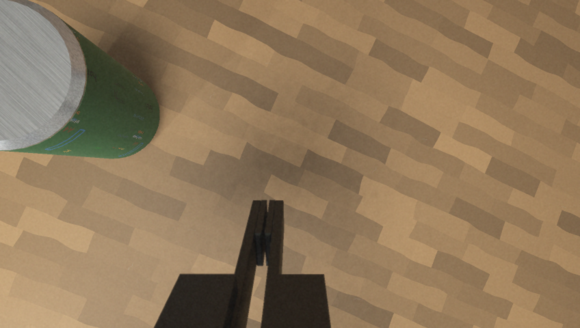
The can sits 11.3 cm from the gripper's fingertips.
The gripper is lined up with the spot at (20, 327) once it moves 21.1 cm to the left and 15.1 cm down.
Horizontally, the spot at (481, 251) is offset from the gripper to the right.
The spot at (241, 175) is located 14.2 cm from the end effector's fingertips.
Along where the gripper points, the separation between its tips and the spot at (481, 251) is 12.3 cm.
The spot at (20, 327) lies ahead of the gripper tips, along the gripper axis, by 5.7 cm.
